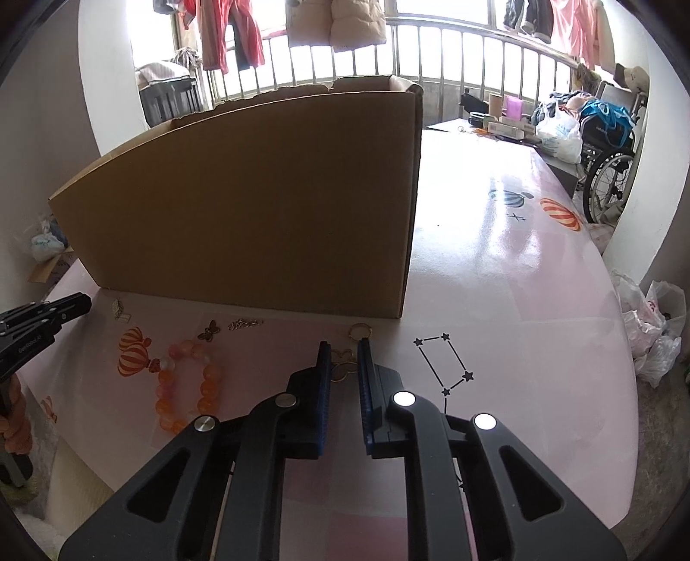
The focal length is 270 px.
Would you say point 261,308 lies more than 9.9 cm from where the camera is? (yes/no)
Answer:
Yes.
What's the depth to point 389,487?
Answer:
8.4 cm.
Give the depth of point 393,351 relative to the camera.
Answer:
13.0 cm.
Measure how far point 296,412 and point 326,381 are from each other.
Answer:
1.9 cm.
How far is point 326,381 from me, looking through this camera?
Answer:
9.1 cm.
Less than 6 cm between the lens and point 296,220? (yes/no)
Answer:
No.
